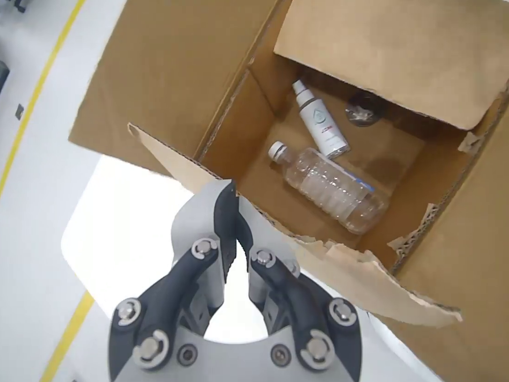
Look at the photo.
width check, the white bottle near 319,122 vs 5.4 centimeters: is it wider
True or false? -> False
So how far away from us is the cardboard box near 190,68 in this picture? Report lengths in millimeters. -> Roughly 214 millimeters
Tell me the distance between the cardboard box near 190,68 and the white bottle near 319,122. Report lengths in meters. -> Roughly 0.202 meters
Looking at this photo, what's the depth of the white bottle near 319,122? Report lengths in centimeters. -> Roughly 32.4 centimeters
